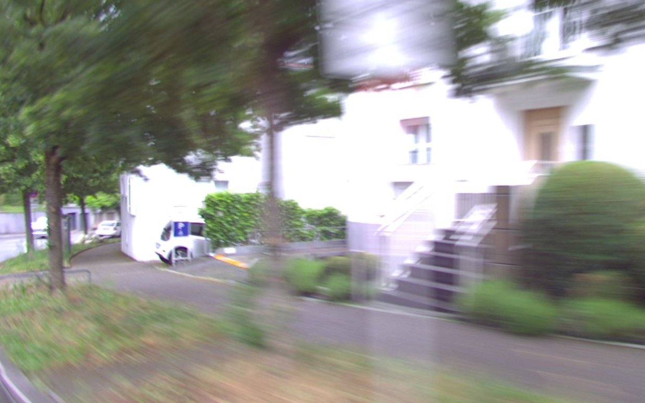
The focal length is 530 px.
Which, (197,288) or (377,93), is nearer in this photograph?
(377,93)

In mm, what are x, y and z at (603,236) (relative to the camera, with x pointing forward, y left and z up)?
(5720, -3236, -382)

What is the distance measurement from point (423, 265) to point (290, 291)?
2.40 metres

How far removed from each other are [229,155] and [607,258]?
715 cm

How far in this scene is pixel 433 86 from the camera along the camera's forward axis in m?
2.18

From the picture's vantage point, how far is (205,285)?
1140 cm

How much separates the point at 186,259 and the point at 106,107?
1106 cm

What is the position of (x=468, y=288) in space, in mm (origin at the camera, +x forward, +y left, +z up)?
(7307, -2083, -1211)

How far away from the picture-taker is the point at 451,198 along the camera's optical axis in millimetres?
9043

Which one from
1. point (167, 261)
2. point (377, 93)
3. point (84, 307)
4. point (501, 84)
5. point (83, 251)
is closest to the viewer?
point (377, 93)

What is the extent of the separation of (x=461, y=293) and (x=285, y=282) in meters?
3.95

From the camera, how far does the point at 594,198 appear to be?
5.84m

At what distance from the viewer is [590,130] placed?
8.36m

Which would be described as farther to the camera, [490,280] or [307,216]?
[307,216]

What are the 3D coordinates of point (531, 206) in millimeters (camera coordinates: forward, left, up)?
(6668, -2758, -64)

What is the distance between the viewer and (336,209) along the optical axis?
17564 mm

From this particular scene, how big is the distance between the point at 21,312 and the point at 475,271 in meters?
6.83

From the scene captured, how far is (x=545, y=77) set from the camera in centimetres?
411

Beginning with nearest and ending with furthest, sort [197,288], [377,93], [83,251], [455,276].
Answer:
[377,93], [455,276], [197,288], [83,251]

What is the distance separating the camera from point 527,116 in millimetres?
9670

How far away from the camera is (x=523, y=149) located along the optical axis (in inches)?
381

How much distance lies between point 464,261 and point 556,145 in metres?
3.10

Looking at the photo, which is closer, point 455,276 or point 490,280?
point 490,280
